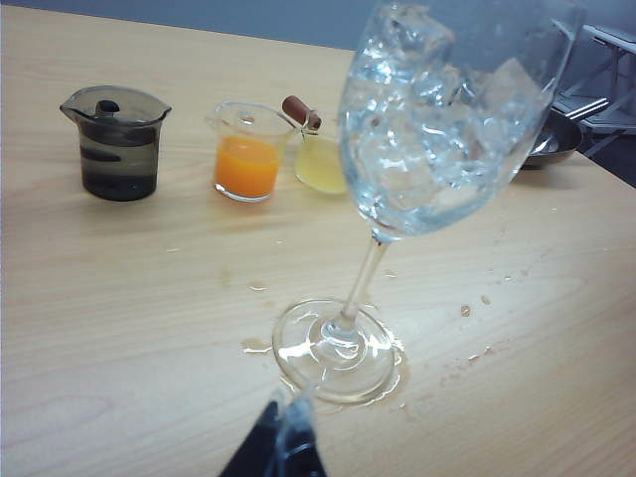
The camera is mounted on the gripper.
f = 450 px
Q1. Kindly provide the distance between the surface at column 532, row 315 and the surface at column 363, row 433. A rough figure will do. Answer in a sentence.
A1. That's roughly 18 centimetres.

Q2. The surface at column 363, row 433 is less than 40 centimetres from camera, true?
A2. Yes.

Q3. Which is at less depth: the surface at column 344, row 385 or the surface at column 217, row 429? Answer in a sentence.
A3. The surface at column 217, row 429 is in front.

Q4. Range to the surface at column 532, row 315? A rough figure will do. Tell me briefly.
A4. Close to 34 centimetres.

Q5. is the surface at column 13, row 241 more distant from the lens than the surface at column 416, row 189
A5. Yes.

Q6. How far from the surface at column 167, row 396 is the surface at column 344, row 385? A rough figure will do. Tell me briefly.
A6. Somewhere around 9 centimetres.

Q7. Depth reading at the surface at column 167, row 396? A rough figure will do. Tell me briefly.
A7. 22 centimetres or so.

